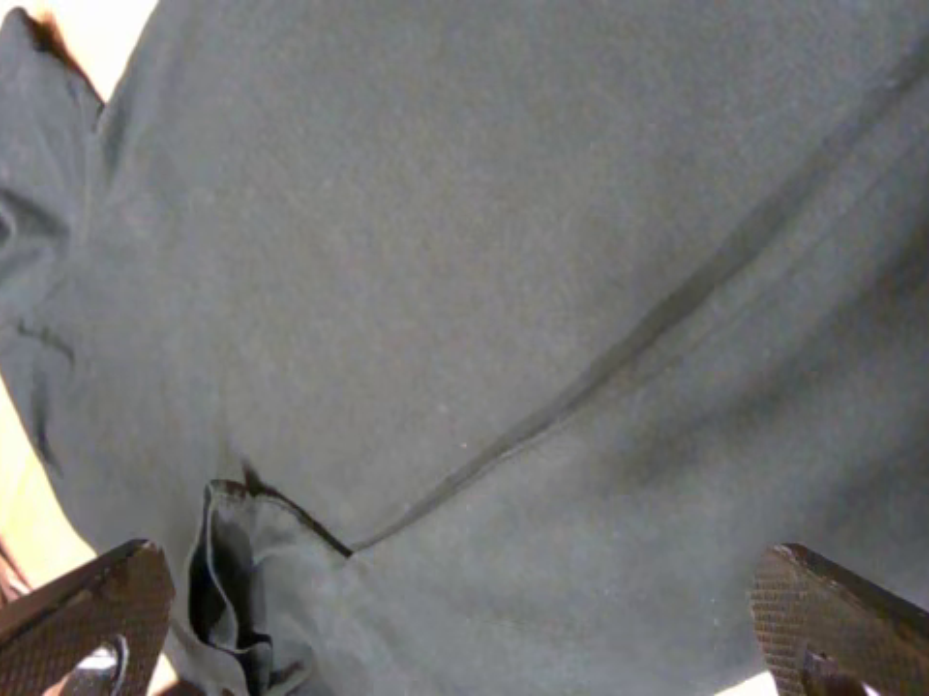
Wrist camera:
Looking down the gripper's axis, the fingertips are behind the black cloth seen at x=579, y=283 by 13 cm.
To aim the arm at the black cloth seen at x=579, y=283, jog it 4 cm to the right and 0 cm up.
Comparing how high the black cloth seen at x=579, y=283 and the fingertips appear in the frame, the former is higher.
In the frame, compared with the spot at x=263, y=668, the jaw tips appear higher.
